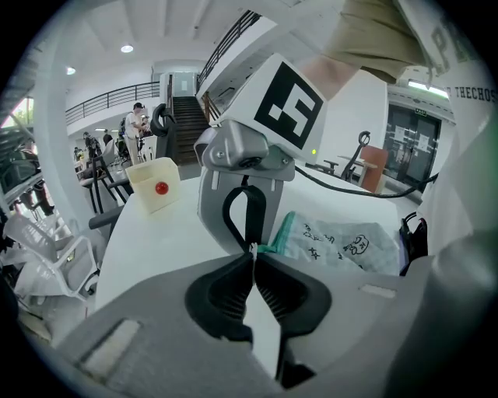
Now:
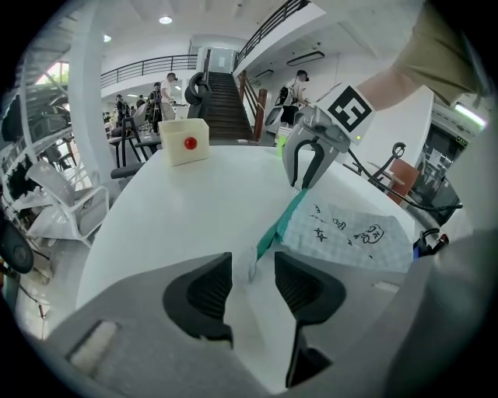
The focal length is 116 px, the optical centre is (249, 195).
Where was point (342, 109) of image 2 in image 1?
moved
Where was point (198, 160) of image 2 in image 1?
[172, 202]
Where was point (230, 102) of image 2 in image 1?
[197, 124]
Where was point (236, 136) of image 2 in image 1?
hidden
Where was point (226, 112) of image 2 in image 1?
[195, 135]
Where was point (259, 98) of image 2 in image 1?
hidden
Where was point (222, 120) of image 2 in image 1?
[192, 143]
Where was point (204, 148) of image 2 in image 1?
[176, 189]
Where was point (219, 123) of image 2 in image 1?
[189, 147]
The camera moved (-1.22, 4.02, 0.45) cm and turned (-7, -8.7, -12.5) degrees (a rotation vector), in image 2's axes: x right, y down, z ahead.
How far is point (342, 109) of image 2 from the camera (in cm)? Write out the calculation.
Match in image 1: it moved, so can't triangulate
Depth ≈ 11.7 cm
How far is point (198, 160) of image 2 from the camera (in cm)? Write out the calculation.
Match in image 1: (172, 202)
Lens distortion: too large to triangulate
Depth ≈ 30.0 cm
